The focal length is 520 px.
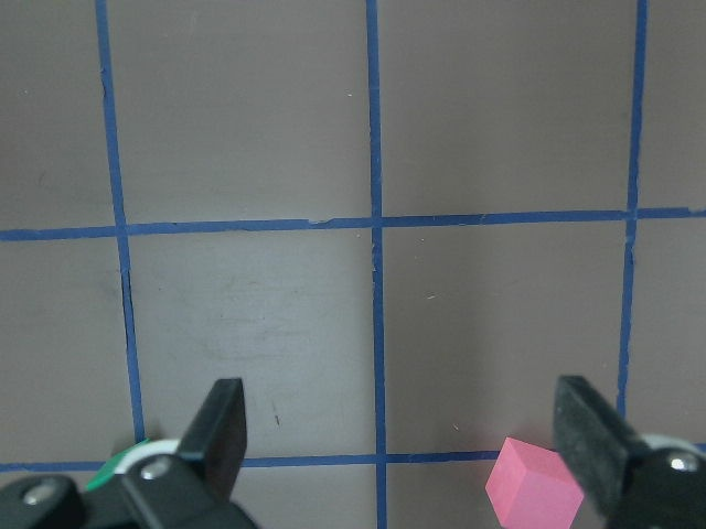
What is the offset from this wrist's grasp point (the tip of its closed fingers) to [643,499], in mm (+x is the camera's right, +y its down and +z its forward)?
(35, 0, -75)

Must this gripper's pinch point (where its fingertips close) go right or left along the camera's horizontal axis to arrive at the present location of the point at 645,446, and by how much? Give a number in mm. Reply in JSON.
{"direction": "right", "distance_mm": 48}

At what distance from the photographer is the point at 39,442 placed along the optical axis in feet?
1.666

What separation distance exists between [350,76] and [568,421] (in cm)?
39.0

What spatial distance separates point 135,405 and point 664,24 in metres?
0.604

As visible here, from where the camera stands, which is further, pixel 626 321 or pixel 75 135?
pixel 626 321

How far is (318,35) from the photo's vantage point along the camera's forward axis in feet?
1.487

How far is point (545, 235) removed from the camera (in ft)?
1.579

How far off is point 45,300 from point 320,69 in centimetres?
33.5

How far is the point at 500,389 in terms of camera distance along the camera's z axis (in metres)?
0.504

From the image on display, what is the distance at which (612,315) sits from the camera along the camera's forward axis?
0.494 m

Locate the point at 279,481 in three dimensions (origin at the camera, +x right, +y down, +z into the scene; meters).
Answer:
(-0.082, 0.219, 0.516)

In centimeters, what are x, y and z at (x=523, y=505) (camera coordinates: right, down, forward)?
(14.0, 21.1, 44.7)

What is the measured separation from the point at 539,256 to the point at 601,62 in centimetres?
18.1

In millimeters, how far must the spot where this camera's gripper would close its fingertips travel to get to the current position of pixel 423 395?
360

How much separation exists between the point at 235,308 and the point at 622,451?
1.378 ft

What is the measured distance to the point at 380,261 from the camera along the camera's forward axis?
1.588 feet

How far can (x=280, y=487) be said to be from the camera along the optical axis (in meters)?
0.517

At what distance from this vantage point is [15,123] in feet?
1.515

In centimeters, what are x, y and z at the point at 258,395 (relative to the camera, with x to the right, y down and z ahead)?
(-10.1, 12.9, 50.3)

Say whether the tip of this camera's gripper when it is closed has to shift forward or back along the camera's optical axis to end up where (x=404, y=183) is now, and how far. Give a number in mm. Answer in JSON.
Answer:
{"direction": "forward", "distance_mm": 314}

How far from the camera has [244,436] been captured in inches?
5.69

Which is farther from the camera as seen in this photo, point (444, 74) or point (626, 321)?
point (626, 321)

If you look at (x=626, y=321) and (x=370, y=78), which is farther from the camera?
(x=626, y=321)

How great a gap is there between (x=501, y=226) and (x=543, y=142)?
84 mm
